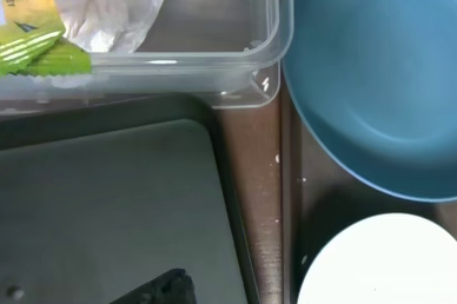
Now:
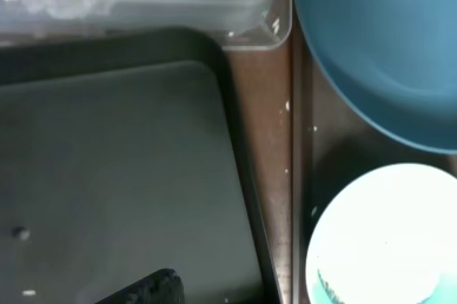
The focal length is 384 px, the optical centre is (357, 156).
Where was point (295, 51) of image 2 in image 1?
[283, 107]
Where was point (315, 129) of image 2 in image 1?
[304, 180]
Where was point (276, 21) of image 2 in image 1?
[265, 80]
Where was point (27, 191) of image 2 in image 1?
[24, 250]
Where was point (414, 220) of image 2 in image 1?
[401, 266]
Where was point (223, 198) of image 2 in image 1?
[215, 250]
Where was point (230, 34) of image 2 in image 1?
[222, 93]
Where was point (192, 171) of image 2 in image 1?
[185, 225]
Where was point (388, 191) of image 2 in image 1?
[374, 238]
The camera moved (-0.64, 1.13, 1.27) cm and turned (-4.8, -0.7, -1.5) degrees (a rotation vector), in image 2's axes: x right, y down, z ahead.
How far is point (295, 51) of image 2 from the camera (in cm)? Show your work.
In image 1: (283, 107)
Lens distortion: small
Corrected for the turn = (283, 107) rotated by (4.8, 0.7, 1.5) degrees = (289, 72)
Parallax in y = 72 - 51 = 21 px
Pixels from centre = 72 - 156 = -84 px
Depth = (focal length * move down - pixels from centre * move ahead) / parallax = (384 * 1.13 - (-84) * 1.27) / 21 = (433.92 - (-106.68)) / 21 = 540.6 / 21 = 25.7 cm
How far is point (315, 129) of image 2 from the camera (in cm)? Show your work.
In image 1: (304, 180)
Lens distortion: small
Corrected for the turn = (304, 180) rotated by (4.8, 0.7, 1.5) degrees = (309, 146)
Parallax in y = 146 - 129 = 17 px
Pixels from centre = 146 - 156 = -10 px
Depth = (focal length * move down - pixels from centre * move ahead) / parallax = (384 * 1.13 - (-10) * 1.27) / 17 = (433.92 - (-12.7)) / 17 = 446.62 / 17 = 26.3 cm
